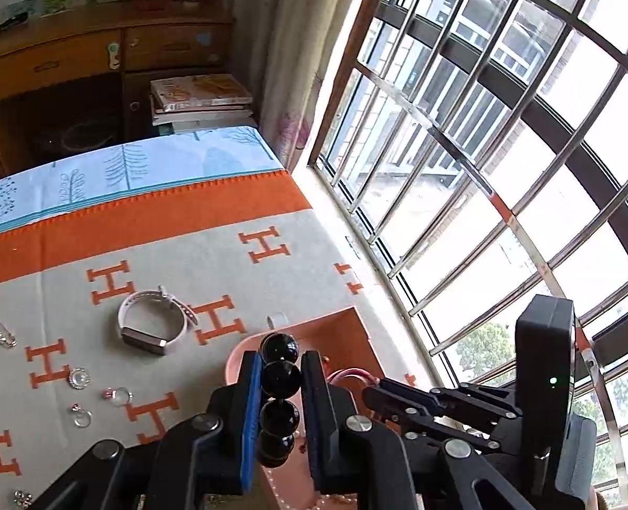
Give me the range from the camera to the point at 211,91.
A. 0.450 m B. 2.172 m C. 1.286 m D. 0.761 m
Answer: D.
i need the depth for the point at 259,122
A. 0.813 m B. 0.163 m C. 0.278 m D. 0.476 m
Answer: A.
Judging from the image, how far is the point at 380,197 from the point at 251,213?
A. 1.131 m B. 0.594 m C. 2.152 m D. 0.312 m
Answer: B.
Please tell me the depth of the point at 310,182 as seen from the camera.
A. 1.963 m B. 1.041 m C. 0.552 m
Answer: B.
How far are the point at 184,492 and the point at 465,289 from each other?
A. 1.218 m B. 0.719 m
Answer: B.
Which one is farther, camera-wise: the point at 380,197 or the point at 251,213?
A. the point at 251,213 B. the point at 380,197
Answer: B.
